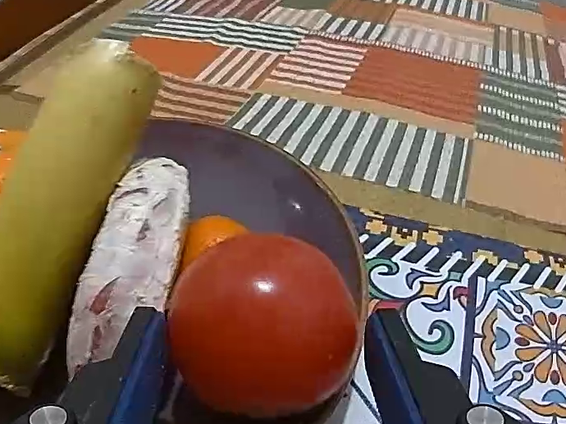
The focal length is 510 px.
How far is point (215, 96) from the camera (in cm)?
67.6
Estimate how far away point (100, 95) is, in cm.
15.3
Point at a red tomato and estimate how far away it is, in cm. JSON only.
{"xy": [260, 312], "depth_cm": 11.3}
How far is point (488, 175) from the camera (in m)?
0.533
